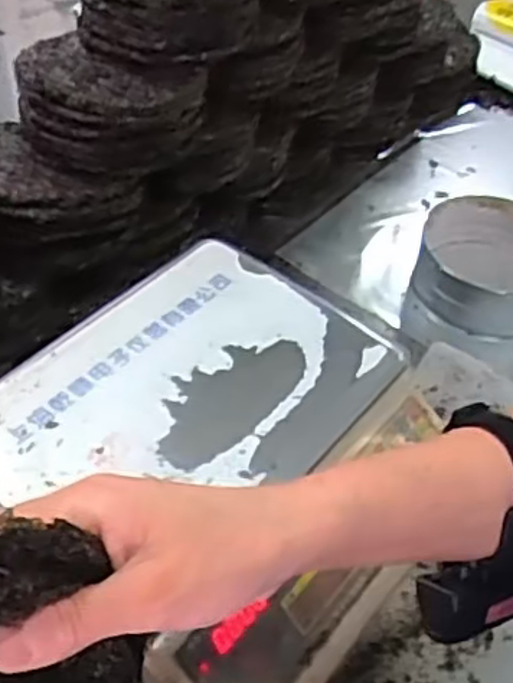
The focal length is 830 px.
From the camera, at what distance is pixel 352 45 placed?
121.1 centimetres

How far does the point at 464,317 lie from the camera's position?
3.713 ft

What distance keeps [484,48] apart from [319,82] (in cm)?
63.7

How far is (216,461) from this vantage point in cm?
61.5

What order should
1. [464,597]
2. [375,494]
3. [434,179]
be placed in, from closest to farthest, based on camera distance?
1. [375,494]
2. [464,597]
3. [434,179]

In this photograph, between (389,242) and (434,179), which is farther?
(434,179)

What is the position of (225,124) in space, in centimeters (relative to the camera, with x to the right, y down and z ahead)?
(-3.9, -27.1, 102.7)

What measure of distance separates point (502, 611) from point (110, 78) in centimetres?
69.0

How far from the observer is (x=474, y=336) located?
1137mm

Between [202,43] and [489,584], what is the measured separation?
2.323 feet

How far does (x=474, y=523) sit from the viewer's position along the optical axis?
1.242 ft

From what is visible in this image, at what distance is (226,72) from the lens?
39.36 inches

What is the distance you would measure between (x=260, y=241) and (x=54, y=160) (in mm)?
408

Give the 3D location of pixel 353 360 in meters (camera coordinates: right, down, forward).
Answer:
(0.082, 0.016, 0.692)

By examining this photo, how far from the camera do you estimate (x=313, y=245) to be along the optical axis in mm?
1266

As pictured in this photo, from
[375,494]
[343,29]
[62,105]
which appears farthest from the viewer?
[343,29]

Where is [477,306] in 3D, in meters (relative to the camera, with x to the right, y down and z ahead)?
(0.302, -0.048, 1.123)

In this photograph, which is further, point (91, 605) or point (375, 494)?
point (375, 494)

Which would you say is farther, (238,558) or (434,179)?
(434,179)

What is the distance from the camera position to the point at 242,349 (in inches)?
27.42

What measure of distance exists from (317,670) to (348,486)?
0.313 meters

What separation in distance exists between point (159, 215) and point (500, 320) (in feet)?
1.590

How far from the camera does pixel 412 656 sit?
2.685ft
